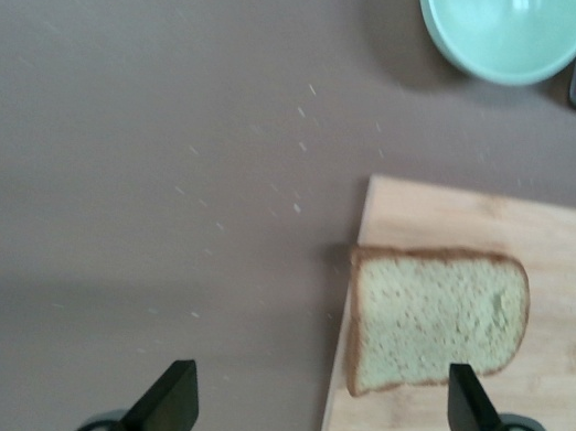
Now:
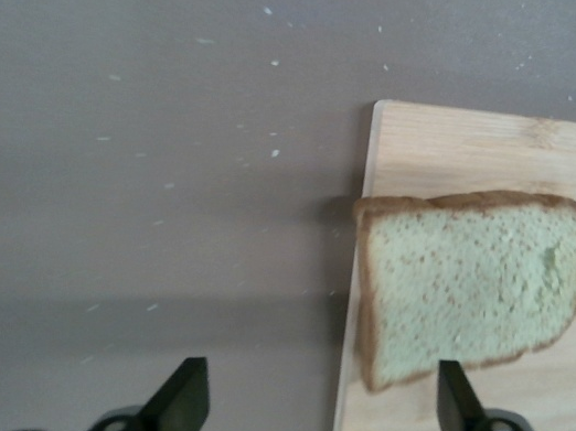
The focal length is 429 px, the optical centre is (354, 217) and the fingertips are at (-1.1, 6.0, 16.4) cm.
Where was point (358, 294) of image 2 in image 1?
[349, 318]
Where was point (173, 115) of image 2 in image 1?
[229, 177]
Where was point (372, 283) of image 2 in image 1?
[359, 308]
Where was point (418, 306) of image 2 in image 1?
[393, 330]
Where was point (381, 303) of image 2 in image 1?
[365, 324]
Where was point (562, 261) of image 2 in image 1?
[506, 305]
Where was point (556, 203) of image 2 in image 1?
[501, 259]
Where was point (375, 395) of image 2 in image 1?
[356, 399]
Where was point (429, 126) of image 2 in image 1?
[409, 196]
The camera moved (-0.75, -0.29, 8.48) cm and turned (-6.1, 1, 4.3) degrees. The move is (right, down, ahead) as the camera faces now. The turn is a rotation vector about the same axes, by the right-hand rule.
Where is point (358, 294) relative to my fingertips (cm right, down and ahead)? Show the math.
Same point in image 1: (349, 318)
Lens distortion: small
Without the rotation = (349, 318) rotated by (6.1, -1, -4.3) degrees = (347, 271)
Disparity in y = 271 − 294 = -23 px
Pixels from centre = 271 − 217 = 54 px
Depth = (focal length × move down − pixels from centre × move ahead) / disparity = (429 × (-0.29) − 54 × 8.48) / (-23) = (-124.41 − 457.92) / (-23) = -582.33 / (-23) = 25.3 cm
Right of the camera = (x − centre x) × depth / focal length = (358 − 354) × 25.3 / 429 = 0.2 cm
Down from the camera = (y − centre y) × depth / focal length = (294 − 217) × 25.3 / 429 = 4.5 cm
From the fingertips = (right, down, depth) − fingertips = (0.2, 4.5, 25.3) − (-1.1, 6.0, 16.4) = (1.3, -1.5, 8.9) cm
Between the fingers? no
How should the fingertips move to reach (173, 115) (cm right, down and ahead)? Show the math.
Same point in image 1: (229, 177)
Lens distortion: small
Without the rotation = (229, 177) rotated by (6.1, -1, -4.3) degrees = (214, 140)
Disparity in x = 214 − 173 = 41 px
Pixels from centre = 214 − 354 = -140 px
Depth = (focal length × move right − pixels from centre × move ahead) / disparity = (429 × (-0.75) − (-140) × 8.48) / 41 = (-321.75 − (-1187.2)) / 41 = 865.45 / 41 = 21.1 cm
Right of the camera = (x − centre x) × depth / focal length = (173 − 354) × 21.1 / 429 = -8.9 cm
Down from the camera = (y − centre y) × depth / focal length = (115 − 217) × 21.1 / 429 = -5.0 cm
From the fingertips = (right, down, depth) − fingertips = (-8.9, -5.0, 21.1) − (-1.1, 6.0, 16.4) = (-7.8, -11.0, 4.7) cm
Between the fingers? no
